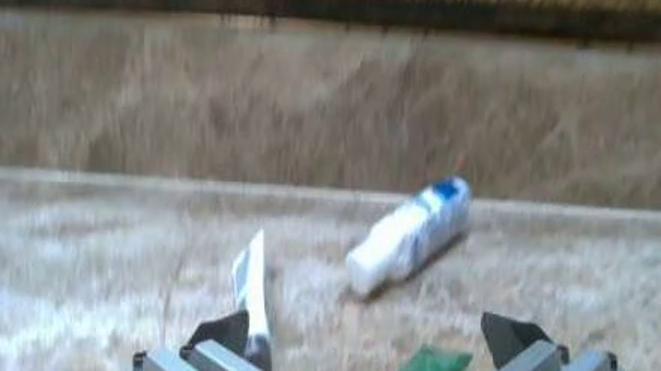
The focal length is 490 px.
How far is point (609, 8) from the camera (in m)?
0.446
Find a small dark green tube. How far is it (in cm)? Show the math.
Position in the image: (428, 362)
Opposite edges: (406, 363), (469, 363)
Size in pixels = 469 − 406 = 63 px
Physical size ≈ 4.0 cm
Distance = focal length × physical size / size in pixels = 490 × 4.0 / 63 = 31.1 cm
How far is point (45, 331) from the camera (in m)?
0.328
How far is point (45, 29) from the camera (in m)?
0.477
